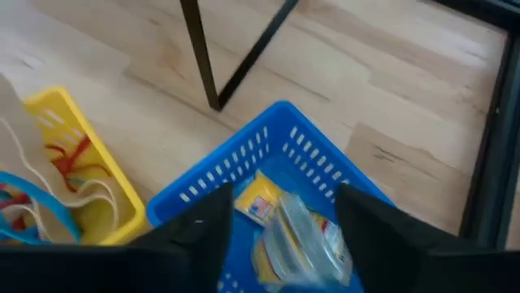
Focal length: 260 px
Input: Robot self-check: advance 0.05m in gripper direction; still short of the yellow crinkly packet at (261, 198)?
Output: Yes
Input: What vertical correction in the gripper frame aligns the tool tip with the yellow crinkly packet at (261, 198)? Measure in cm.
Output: down: 4.5
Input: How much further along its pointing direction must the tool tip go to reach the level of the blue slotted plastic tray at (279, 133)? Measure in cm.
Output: 8.9
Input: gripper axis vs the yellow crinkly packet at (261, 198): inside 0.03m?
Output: No
